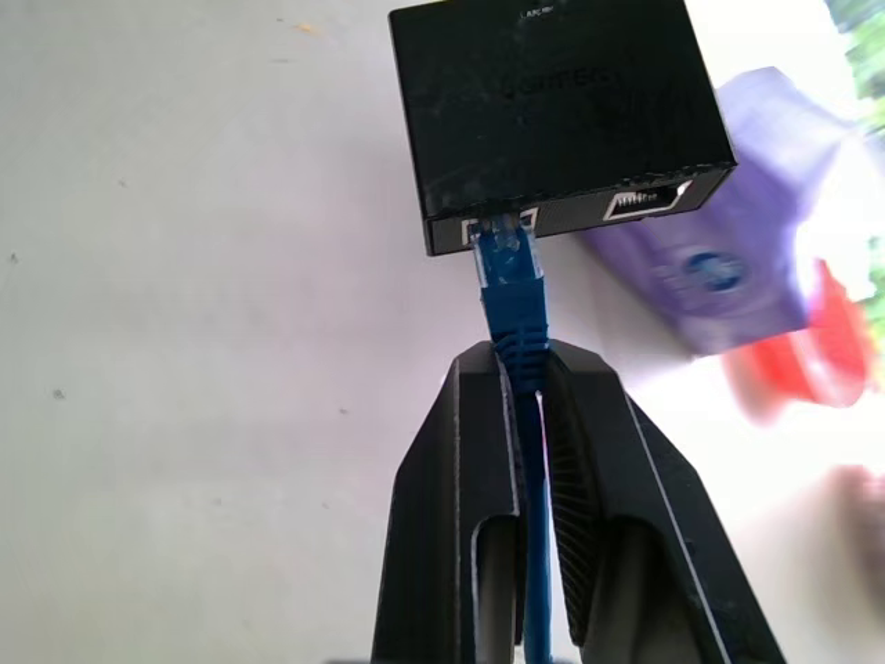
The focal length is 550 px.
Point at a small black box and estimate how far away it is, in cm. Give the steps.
Position in the image: (560, 111)
Opposite edges: (410, 133), (708, 81)
Apparent size = √((708 - 410)² + (133 - 81)²) = 303 px
Physical size ≈ 5.1 cm
Distance from the camera = focal length · physical size / apparent size = 550 · 5.1 / 303 = 9.3 cm
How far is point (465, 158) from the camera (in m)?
0.093
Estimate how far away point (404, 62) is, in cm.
9.7
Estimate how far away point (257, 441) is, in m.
0.154
